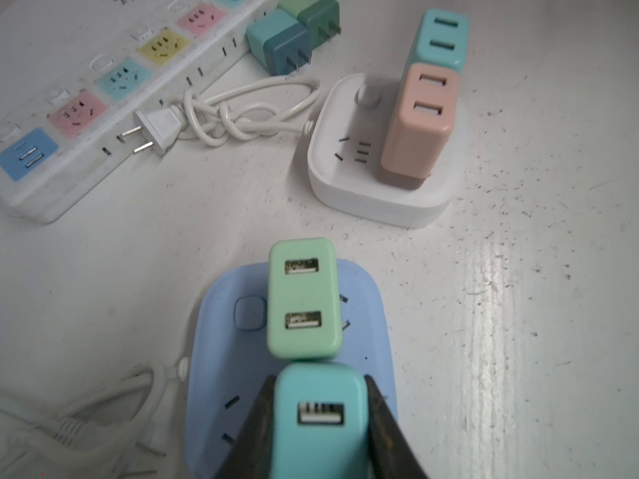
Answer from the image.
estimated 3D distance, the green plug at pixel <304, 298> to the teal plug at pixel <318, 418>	0.034m
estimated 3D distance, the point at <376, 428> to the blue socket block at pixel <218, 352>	0.087m
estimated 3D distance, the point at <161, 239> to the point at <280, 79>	0.161m
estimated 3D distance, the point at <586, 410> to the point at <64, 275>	0.324m
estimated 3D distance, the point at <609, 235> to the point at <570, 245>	0.027m
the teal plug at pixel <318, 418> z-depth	0.072m
